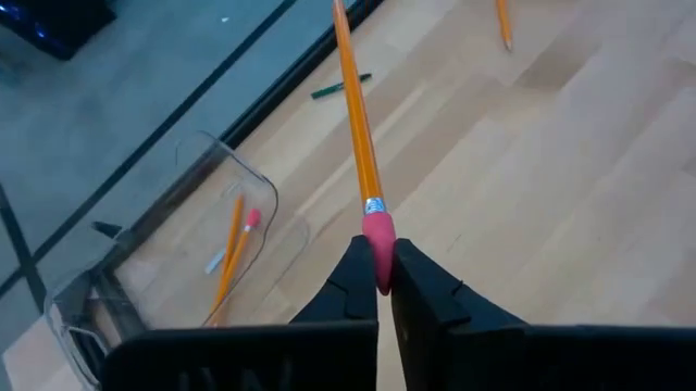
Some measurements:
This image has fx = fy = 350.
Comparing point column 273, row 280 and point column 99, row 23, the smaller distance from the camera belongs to point column 273, row 280.
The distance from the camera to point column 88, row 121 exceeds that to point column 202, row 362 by 6.6 ft.
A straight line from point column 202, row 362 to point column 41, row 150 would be 9.1 ft long.
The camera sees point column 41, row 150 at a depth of 6.8 ft.
